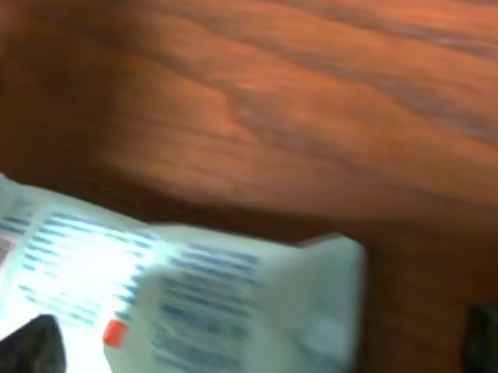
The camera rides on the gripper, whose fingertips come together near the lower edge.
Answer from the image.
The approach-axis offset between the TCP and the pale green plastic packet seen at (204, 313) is 0.8 cm.
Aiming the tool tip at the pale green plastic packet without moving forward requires 1.0 cm to the left and 0.3 cm up.
